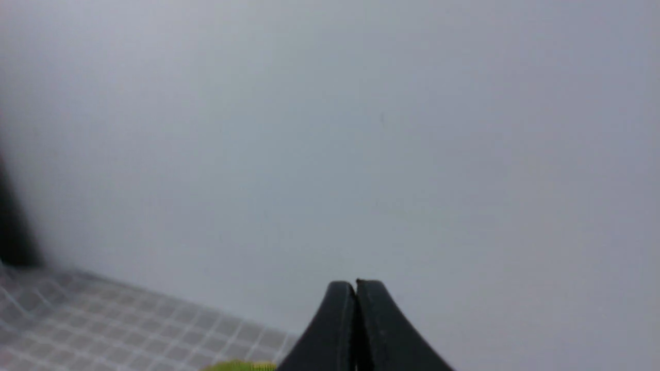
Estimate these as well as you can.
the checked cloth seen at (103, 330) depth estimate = 70.7 cm
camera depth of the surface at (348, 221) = 57.1 cm
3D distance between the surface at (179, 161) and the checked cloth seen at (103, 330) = 30.0 cm
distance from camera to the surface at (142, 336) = 69.9 cm
